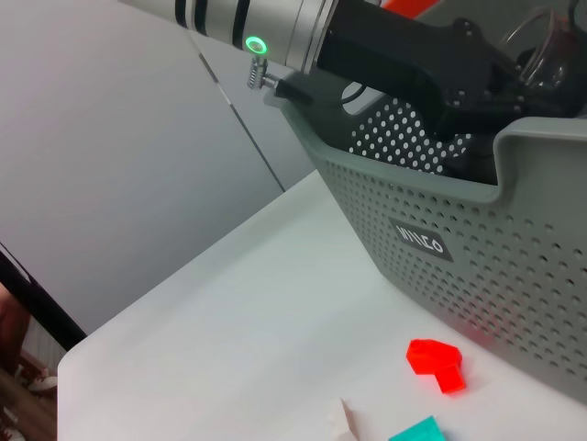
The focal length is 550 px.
(1) which one closer to camera, the surface at (41,161) or the surface at (551,420)?
Solution: surface at (551,420)
(2) What's the z-distance of the surface at (156,310) from the camera? Answer in m.
Solution: 0.693
(3) Say which is nearer to the lens: the surface at (284,132) or the surface at (359,182).
Solution: surface at (359,182)
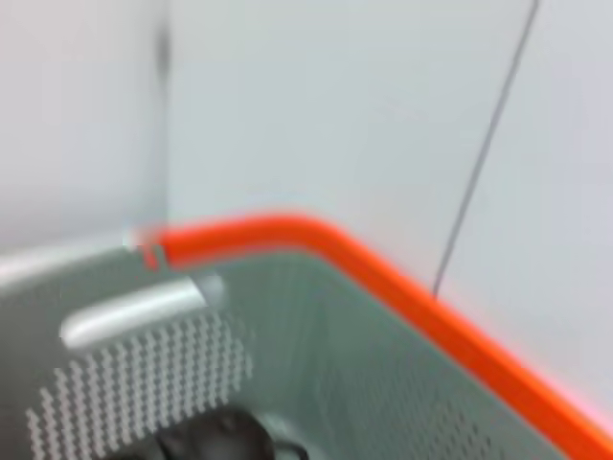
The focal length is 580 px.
(4) which one closer to camera, the surface at (488,322) or the surface at (240,210)?
Solution: surface at (488,322)
(5) What's the z-distance of the surface at (15,32) from the camera? Answer in m.
Solution: 0.586
(6) Say which is nearer to the lens: the surface at (577,439) or the surface at (365,431).
Solution: surface at (577,439)
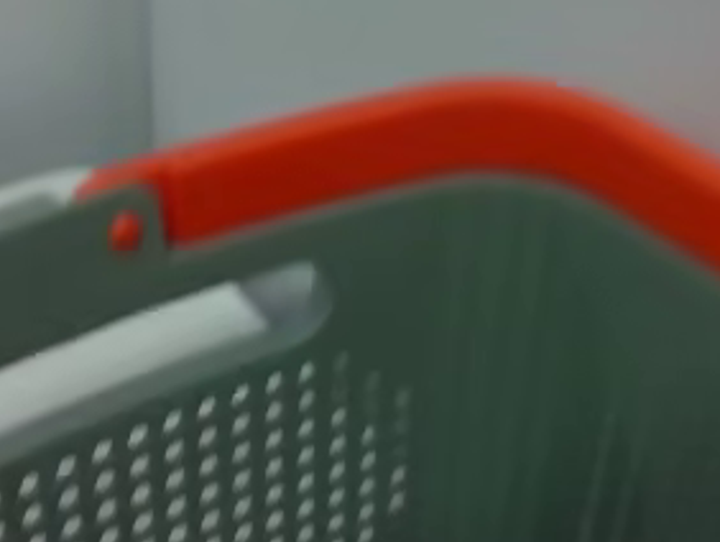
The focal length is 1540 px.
(7) which one closer to camera, the surface at (476,19) or the surface at (177,164)?
Solution: surface at (177,164)
(8) What's the z-distance of the surface at (555,346) from the camera? Answer in m.
Solution: 0.443
(9) Say which is nearer to the lens: the surface at (62,318) or the surface at (174,527).
Solution: surface at (62,318)
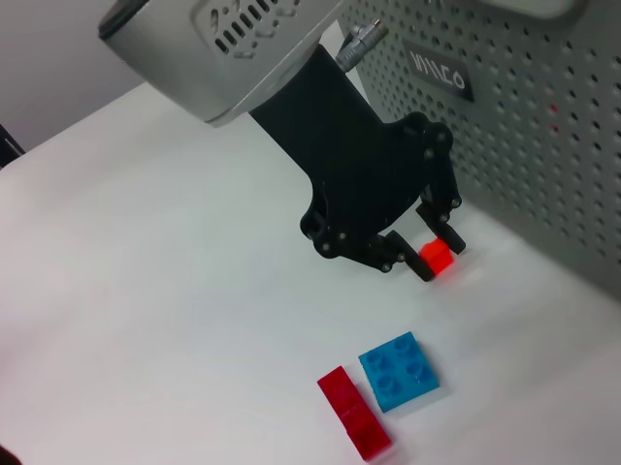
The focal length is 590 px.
(10) which one closer to camera, the surface at (125,381) or the surface at (389,424)?
Solution: surface at (389,424)
(11) What's the z-distance of the surface at (297,75) from the camera? Answer in m.
Solution: 0.209
(12) Say which is nearer to the lens: the surface at (112,251) or the surface at (544,285).
Solution: surface at (544,285)
